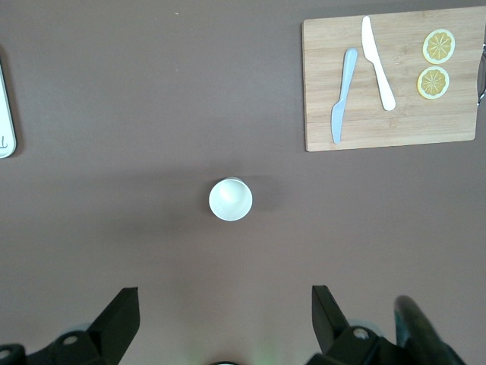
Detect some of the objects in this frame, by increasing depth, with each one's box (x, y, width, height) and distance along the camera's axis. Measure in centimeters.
- wooden cutting board: [302, 6, 184, 145], 54.0 cm
- white knife: [361, 16, 35, 95], 54.2 cm
- light blue knife: [331, 48, 27, 96], 54.3 cm
- lemon slice: [423, 29, 32, 36], 54.4 cm
- lemon slice: [417, 66, 33, 33], 55.5 cm
- small white cup: [209, 177, 43, 44], 59.4 cm

